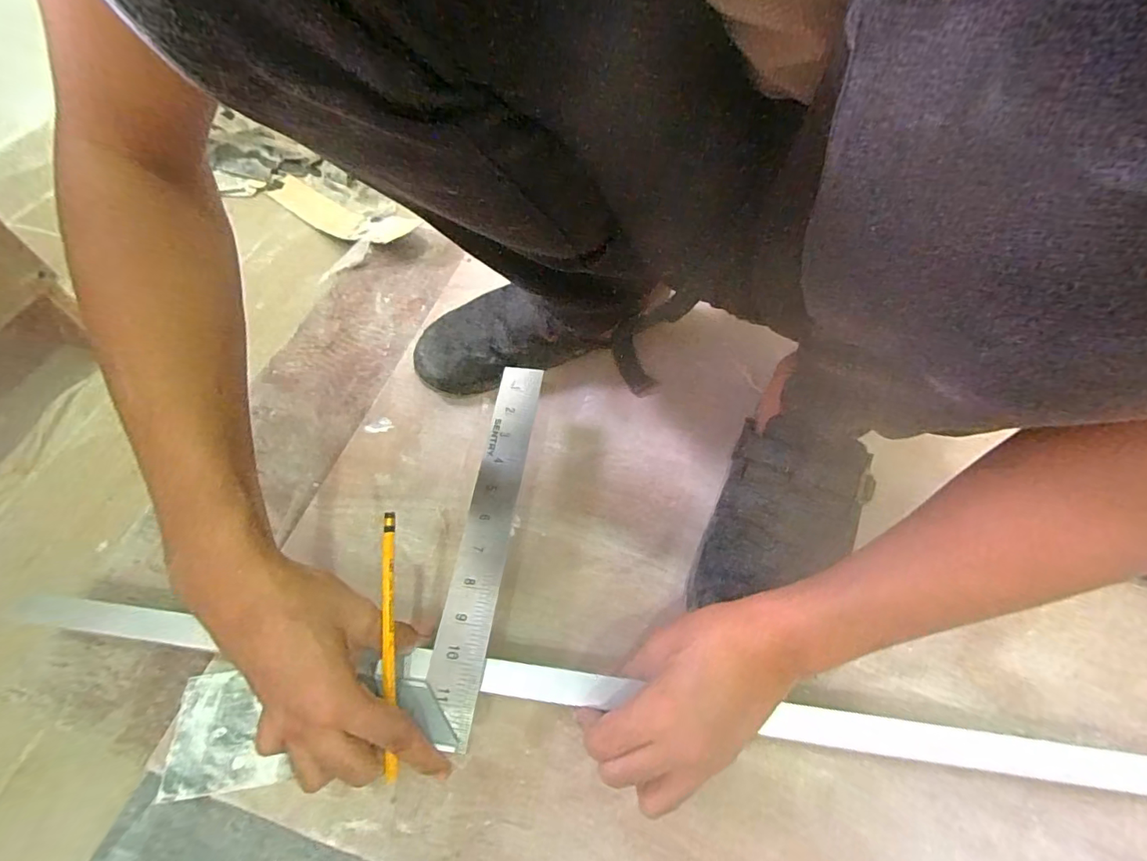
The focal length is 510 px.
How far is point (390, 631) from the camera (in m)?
0.324
